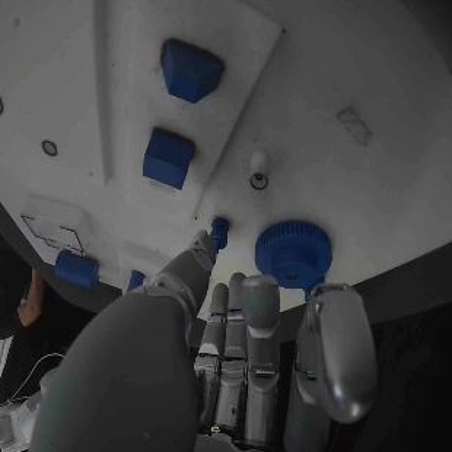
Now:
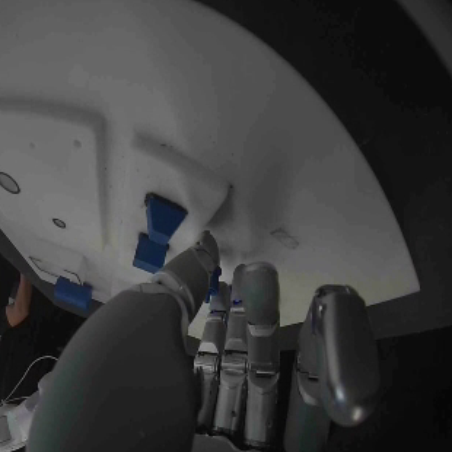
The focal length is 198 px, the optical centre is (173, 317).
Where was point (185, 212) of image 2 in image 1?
[219, 63]
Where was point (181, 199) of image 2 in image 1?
[213, 43]
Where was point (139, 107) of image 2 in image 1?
out of view
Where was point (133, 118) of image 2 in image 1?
out of view
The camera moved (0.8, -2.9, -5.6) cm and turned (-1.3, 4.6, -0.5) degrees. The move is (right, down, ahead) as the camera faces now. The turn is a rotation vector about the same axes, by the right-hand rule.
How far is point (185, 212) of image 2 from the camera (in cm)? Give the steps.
In image 1: (219, 63)
Lens distortion: too large to triangulate
Depth by eye: about 10.4 cm
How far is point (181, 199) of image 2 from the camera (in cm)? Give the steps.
In image 1: (213, 43)
Lens distortion: too large to triangulate
Depth by eye: about 9.8 cm
